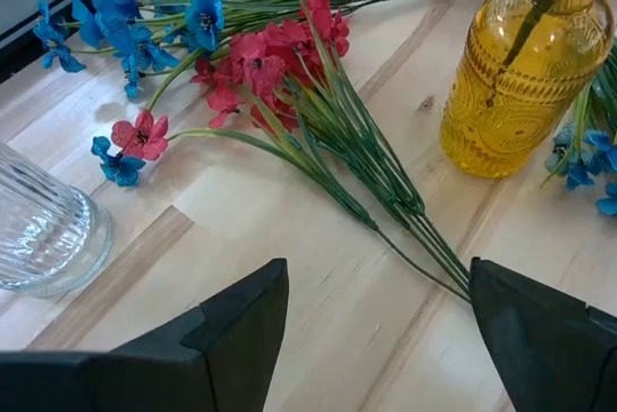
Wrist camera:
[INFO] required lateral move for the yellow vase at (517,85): Right
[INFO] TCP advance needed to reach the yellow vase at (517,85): 4 inches
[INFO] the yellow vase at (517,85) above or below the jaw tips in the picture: Above
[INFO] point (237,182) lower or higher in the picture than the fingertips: Higher
